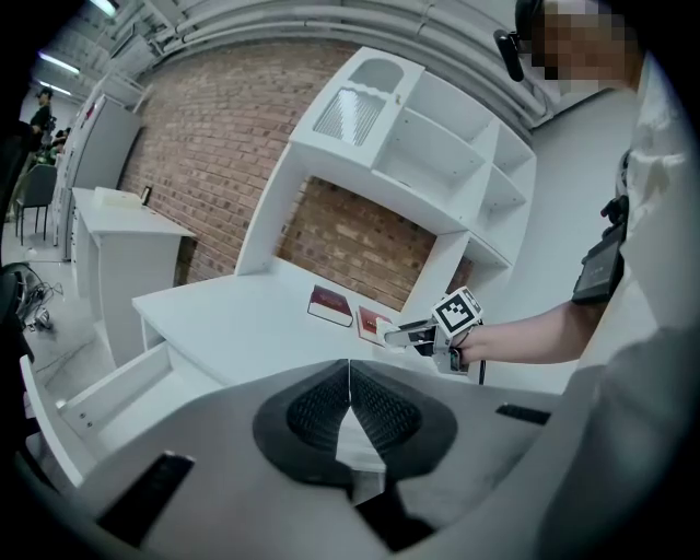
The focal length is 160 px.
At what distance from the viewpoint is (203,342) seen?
0.723 ft

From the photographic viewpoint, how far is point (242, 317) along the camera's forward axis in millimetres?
343

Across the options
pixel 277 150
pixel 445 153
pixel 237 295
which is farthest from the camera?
pixel 277 150

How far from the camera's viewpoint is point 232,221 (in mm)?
794

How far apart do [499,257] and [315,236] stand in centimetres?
82.6

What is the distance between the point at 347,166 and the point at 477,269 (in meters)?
0.766

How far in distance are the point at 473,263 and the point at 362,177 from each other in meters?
0.727

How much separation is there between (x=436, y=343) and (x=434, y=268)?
457mm

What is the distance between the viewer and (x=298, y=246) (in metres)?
0.812

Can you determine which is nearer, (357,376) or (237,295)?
(357,376)

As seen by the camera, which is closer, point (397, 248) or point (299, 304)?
point (299, 304)

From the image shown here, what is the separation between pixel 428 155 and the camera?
0.624m

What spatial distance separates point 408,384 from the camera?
0.071m

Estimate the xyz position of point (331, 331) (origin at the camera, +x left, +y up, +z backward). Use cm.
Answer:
(5.1, -16.0, -48.8)

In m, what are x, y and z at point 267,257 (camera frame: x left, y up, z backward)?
(0.372, 0.102, -0.710)

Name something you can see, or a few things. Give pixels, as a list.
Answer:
- open white drawer (103, 399)

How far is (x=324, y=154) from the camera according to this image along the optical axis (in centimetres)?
47.2

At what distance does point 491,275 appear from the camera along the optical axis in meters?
0.611
